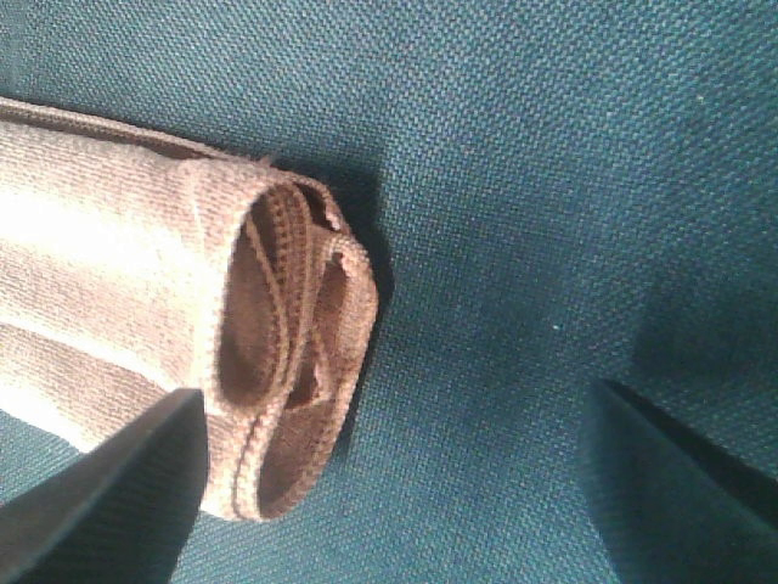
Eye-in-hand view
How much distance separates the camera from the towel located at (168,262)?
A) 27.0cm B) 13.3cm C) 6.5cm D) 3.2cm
B
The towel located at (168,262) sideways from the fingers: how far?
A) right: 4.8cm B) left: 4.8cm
B
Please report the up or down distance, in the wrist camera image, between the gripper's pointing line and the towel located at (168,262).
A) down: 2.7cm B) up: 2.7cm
B
